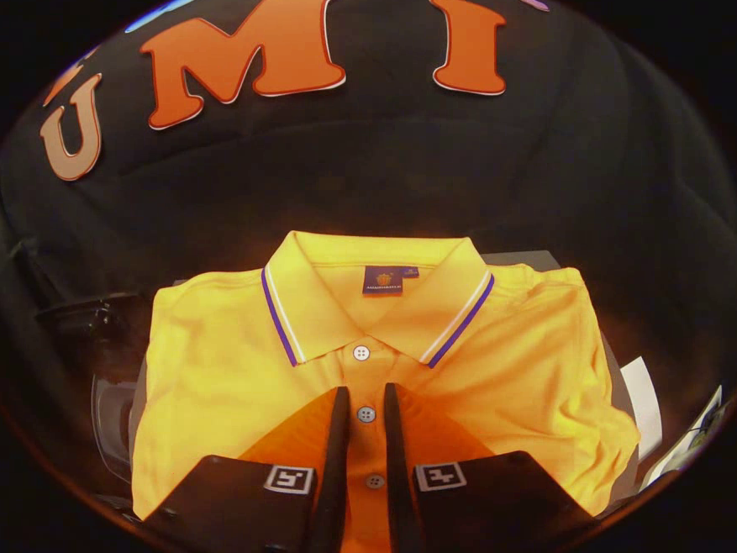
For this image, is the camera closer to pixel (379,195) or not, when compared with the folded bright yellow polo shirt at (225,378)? No
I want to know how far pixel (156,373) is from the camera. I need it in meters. 0.145 meters
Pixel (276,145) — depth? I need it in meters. 0.435 meters
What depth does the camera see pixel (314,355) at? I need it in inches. 6.2 inches
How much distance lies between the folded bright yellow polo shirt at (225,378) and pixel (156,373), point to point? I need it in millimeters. 69 millimeters
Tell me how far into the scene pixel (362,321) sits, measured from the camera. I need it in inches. 7.0 inches
